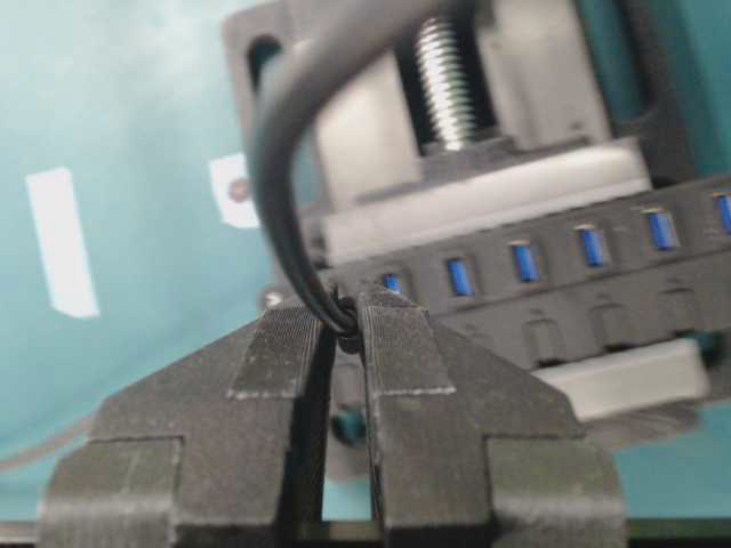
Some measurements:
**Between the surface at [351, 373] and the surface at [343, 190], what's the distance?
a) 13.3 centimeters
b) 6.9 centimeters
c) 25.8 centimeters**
b

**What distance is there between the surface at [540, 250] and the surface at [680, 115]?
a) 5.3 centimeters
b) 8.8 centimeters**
b

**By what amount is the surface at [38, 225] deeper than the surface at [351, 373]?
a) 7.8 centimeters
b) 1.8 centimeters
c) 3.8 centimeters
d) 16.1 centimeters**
a

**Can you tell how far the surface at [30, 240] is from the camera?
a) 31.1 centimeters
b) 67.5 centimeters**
a

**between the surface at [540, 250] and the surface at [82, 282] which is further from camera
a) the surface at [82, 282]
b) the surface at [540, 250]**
a

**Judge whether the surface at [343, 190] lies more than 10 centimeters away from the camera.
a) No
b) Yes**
b

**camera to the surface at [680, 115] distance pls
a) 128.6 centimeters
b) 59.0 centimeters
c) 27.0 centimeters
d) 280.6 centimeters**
c

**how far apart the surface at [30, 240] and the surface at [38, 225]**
0.7 centimeters

